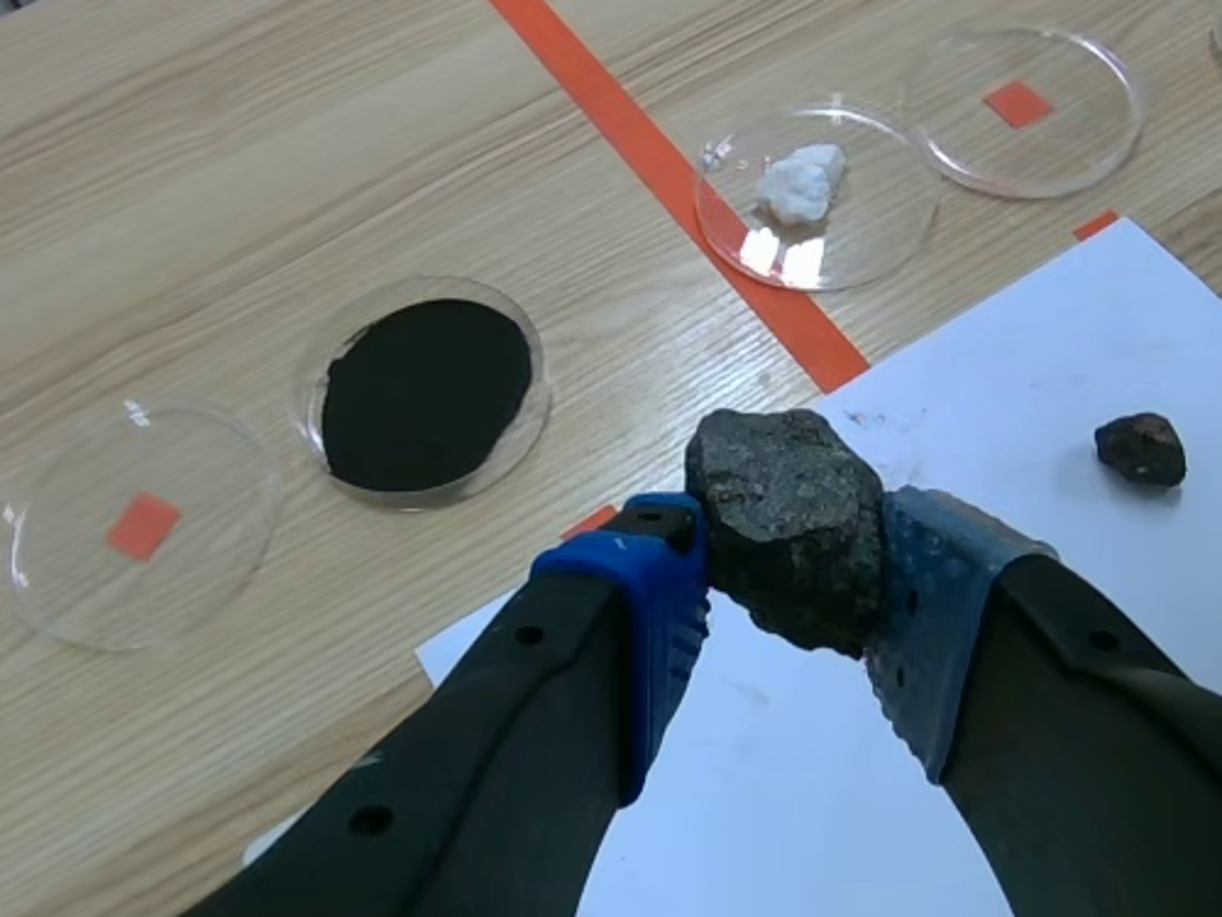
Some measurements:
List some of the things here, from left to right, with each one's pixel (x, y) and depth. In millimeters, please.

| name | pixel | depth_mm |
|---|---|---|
| clear petri dish | [155, 514] | 320 |
| clear petri dish | [421, 392] | 327 |
| black powder | [424, 397] | 327 |
| white rock | [800, 187] | 347 |
| clear petri dish | [885, 201] | 359 |
| clear petri dish | [1008, 111] | 375 |
| small dark brown rock | [1147, 448] | 293 |

